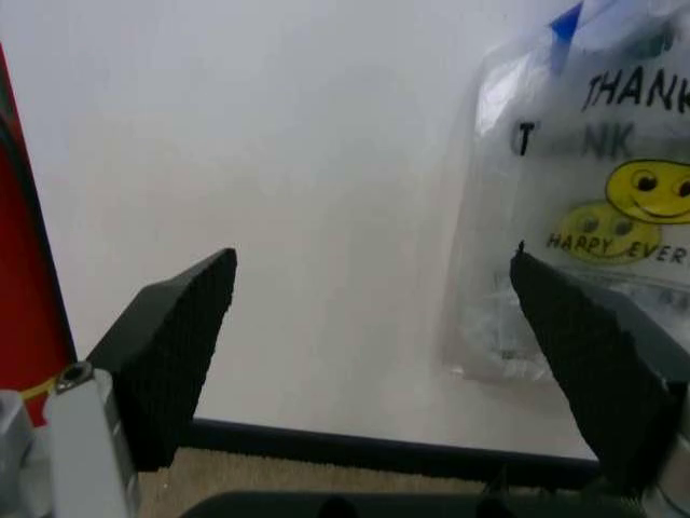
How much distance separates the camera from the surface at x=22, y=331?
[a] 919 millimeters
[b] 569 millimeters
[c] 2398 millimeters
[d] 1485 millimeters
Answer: [b] 569 millimeters
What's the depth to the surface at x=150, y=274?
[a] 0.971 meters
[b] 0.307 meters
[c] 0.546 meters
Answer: [c] 0.546 meters
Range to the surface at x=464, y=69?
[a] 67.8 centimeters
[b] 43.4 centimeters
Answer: [b] 43.4 centimeters
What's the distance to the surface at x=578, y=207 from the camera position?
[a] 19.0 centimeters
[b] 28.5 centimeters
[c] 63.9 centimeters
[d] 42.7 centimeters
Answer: [d] 42.7 centimeters
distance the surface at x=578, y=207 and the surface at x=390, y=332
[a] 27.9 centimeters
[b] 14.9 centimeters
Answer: [a] 27.9 centimeters
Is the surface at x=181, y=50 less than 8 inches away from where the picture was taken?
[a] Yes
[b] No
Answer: [b] No
